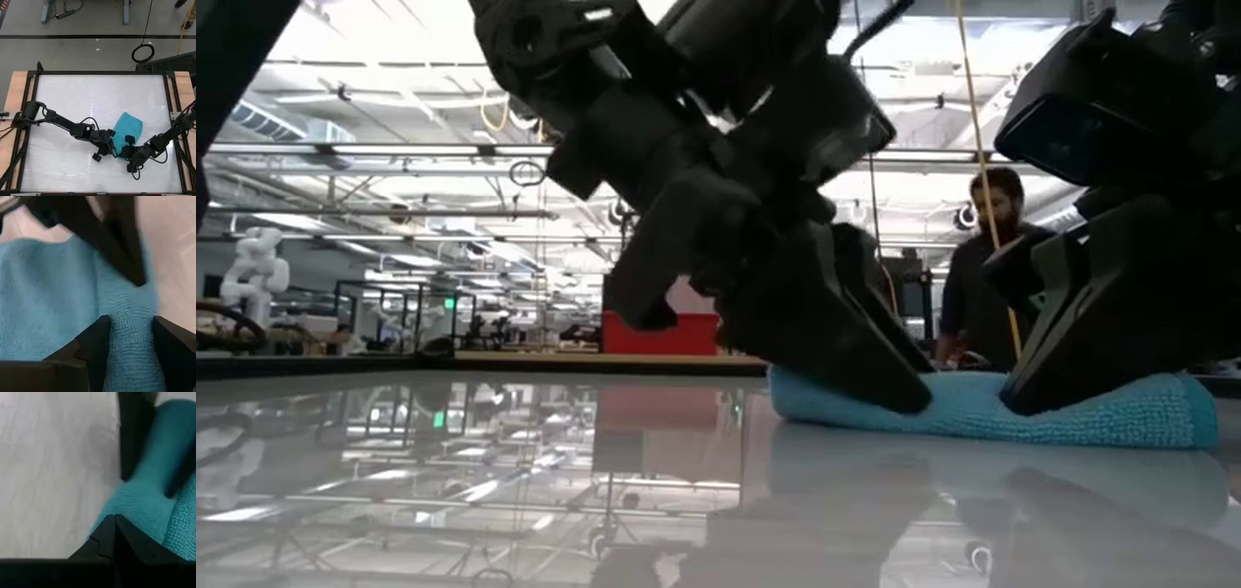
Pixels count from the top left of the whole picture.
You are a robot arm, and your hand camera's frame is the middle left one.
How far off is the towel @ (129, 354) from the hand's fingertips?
approx. 1.8 cm

